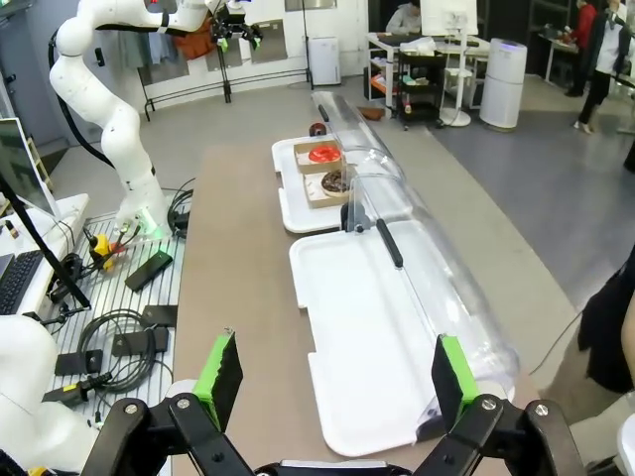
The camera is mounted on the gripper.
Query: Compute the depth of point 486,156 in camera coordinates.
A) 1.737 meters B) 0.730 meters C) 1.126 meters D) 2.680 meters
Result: D
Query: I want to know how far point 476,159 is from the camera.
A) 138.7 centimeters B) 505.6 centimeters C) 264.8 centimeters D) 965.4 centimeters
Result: C
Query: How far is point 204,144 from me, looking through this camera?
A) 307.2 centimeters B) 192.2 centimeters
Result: A
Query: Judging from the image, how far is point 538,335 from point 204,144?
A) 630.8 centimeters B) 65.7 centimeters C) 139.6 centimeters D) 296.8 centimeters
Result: D
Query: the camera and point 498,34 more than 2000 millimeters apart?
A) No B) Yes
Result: B
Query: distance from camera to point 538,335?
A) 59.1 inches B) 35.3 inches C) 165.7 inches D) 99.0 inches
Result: A
